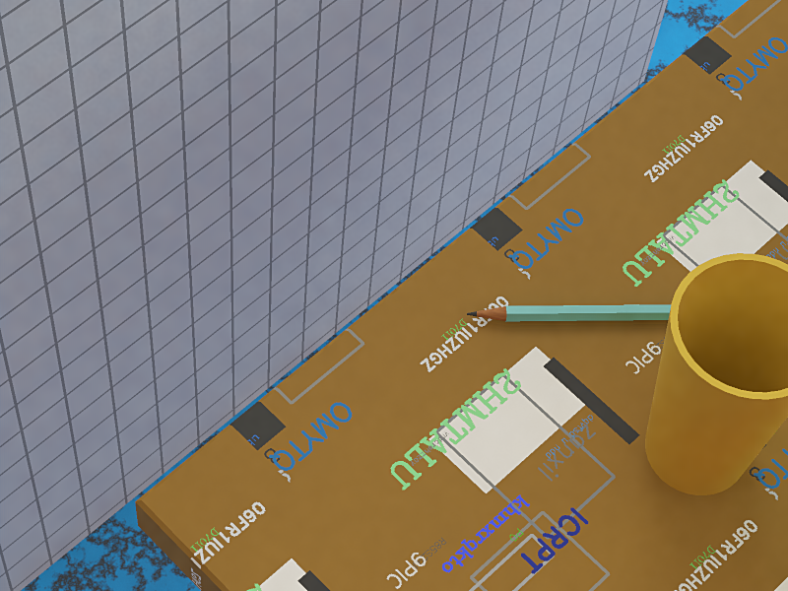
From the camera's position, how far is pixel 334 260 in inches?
66.64

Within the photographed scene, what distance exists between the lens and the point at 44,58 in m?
1.144

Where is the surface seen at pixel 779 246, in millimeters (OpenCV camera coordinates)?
(182, -23, 940)

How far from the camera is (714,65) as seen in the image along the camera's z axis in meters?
0.990

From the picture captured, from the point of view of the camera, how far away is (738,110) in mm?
978

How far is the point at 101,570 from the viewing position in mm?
1690

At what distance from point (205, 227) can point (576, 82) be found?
0.508 meters

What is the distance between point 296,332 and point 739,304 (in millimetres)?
944

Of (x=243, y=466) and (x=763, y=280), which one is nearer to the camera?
(x=763, y=280)

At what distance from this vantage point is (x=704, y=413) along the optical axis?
0.796 m

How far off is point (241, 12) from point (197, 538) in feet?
1.690

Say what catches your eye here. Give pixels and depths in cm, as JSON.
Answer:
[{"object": "pencil", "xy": [576, 312], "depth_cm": 90.7}]

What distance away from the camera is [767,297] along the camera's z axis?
81.8 cm

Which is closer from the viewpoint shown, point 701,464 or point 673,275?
point 701,464

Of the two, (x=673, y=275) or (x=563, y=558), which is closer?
(x=563, y=558)

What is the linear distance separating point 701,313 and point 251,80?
1.938 feet

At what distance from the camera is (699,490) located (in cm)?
86.8

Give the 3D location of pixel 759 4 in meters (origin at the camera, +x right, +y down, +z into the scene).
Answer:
(0.185, -0.147, 1.011)
